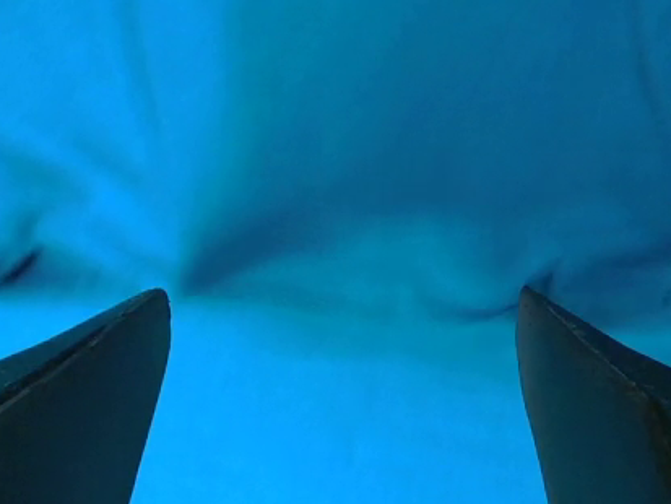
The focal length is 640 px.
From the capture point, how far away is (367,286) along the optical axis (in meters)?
0.158

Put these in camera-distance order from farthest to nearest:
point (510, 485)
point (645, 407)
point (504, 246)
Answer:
point (510, 485), point (504, 246), point (645, 407)

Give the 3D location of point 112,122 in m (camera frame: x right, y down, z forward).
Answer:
(-0.051, -0.030, 0.147)

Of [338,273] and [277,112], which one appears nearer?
[277,112]

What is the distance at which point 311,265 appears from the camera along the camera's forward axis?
6.22 inches

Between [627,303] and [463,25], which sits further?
[627,303]

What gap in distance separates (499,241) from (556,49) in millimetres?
44

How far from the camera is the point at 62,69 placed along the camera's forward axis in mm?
142

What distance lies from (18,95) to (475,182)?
106mm

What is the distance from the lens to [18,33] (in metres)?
0.139

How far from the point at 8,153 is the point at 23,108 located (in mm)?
15

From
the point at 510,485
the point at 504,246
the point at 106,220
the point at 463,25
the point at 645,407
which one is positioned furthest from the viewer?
the point at 510,485

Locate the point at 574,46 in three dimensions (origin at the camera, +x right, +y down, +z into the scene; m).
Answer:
(0.044, -0.037, 0.113)

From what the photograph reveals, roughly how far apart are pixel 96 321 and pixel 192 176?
0.136 feet

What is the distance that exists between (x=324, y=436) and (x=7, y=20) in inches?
5.49

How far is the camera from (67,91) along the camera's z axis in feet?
0.477

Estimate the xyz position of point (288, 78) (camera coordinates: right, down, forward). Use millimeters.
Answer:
(-10, -35, 130)

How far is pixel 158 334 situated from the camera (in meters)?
0.145

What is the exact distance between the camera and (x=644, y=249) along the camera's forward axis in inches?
5.26

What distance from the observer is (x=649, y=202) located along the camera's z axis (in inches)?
4.98

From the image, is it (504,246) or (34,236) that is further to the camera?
(34,236)

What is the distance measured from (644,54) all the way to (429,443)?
4.80 inches

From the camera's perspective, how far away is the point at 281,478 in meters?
0.217
